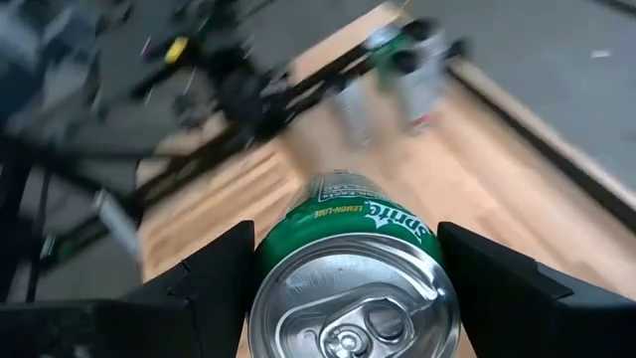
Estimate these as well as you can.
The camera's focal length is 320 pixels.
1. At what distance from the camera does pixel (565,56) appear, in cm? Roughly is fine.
Approximately 156 centimetres.
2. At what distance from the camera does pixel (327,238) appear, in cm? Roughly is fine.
Approximately 8 centimetres.
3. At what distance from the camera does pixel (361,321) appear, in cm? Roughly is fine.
Approximately 8 centimetres.
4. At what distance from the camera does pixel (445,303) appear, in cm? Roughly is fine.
Approximately 8 centimetres.
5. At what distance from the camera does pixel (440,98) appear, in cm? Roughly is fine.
Approximately 62 centimetres.
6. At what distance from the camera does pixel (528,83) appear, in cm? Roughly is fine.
Approximately 155 centimetres.
